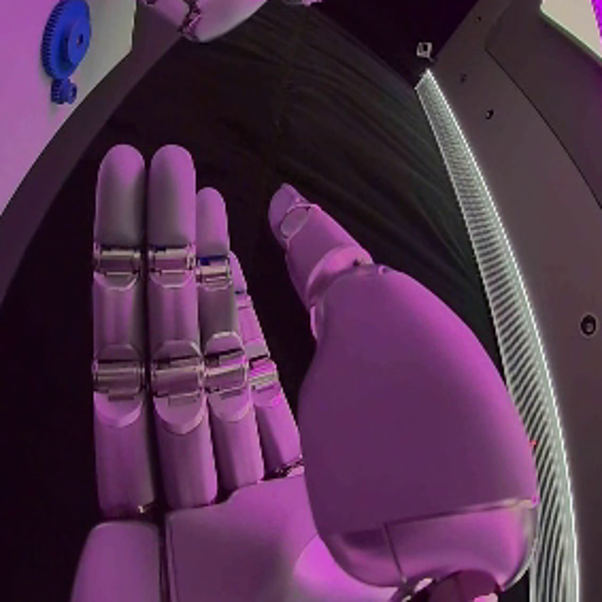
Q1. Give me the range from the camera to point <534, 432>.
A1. 45.1 inches

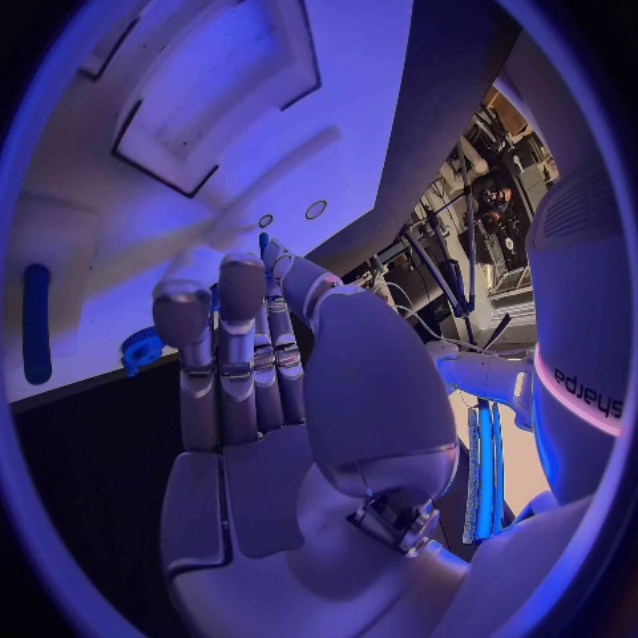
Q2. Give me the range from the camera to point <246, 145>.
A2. 2.8 inches

